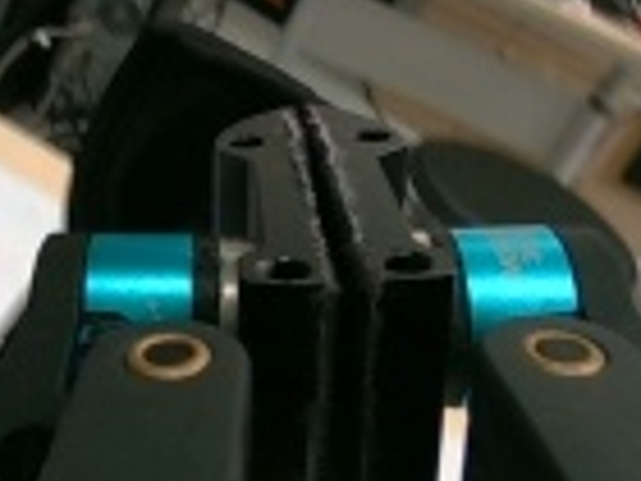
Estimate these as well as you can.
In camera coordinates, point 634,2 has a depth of 164 cm.
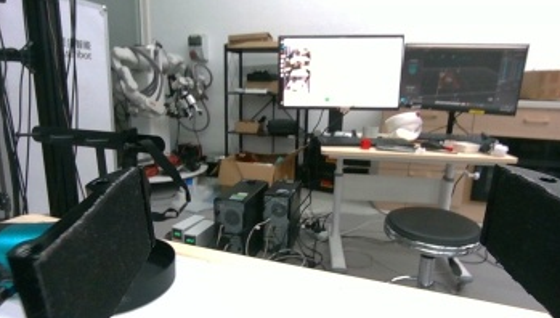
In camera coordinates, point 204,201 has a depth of 277 cm.
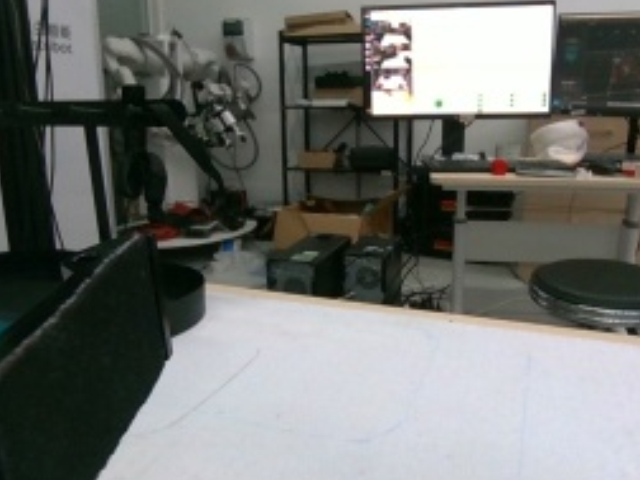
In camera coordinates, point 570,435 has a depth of 32 cm.
